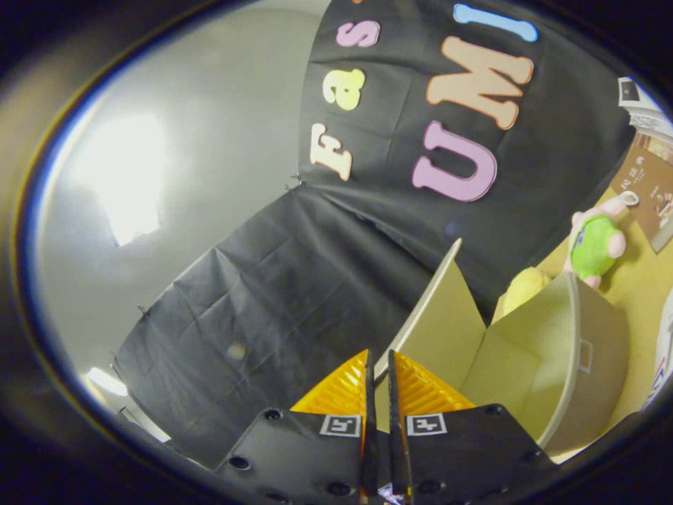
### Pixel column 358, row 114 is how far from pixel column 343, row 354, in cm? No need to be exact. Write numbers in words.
one hundred twenty-three centimetres

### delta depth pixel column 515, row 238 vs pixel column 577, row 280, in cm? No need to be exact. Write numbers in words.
fifty-three centimetres

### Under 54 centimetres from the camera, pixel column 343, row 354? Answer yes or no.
no

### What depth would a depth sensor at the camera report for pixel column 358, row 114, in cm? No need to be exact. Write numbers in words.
ninety-two centimetres

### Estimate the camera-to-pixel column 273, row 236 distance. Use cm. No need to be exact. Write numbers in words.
one hundred thirty centimetres

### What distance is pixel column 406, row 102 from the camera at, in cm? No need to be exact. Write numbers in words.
seventy centimetres

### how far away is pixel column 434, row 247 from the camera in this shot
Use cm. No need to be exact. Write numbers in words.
one hundred five centimetres

